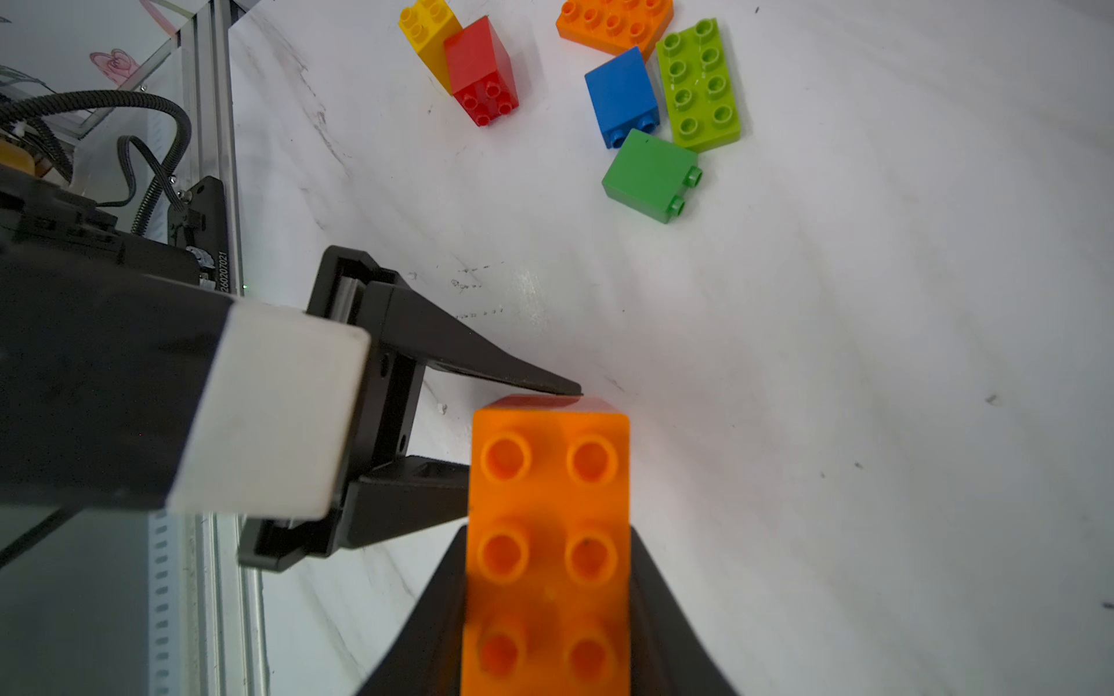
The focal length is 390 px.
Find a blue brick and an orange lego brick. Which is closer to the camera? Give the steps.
Blue brick: at (624, 102), depth ≈ 20.8 cm
Orange lego brick: at (547, 610), depth ≈ 6.8 cm
Comparison: 6.8 < 20.8
Answer: orange lego brick
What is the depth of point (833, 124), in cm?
18.5
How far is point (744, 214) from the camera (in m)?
0.19
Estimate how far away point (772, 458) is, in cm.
17.5
